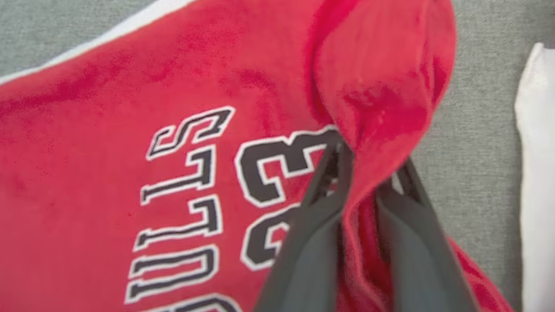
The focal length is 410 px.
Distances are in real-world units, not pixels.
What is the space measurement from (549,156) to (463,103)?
0.128 feet

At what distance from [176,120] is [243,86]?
0.025m

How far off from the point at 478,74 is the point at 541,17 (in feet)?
0.148

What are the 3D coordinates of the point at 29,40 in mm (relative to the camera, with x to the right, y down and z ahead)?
(-111, -53, 198)

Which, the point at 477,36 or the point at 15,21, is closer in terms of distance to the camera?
the point at 477,36

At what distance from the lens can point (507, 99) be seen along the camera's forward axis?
0.160m

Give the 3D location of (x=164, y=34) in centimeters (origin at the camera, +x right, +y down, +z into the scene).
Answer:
(-3.9, -4.2, 14.6)

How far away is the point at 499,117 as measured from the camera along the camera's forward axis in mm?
158

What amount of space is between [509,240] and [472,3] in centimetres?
10.6

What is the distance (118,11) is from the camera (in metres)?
0.198

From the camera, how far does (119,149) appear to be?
153mm

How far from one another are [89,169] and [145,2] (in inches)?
3.43

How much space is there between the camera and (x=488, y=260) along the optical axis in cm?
14.5

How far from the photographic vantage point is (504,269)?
0.144 metres

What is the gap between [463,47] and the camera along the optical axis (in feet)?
0.552

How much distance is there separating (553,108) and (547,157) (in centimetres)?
2.1

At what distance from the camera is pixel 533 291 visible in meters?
0.130

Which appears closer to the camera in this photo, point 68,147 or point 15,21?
point 68,147

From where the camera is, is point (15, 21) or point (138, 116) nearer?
point (138, 116)

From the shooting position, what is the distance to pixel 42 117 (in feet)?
0.526

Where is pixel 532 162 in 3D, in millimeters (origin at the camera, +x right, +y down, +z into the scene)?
(97, 3, 147)
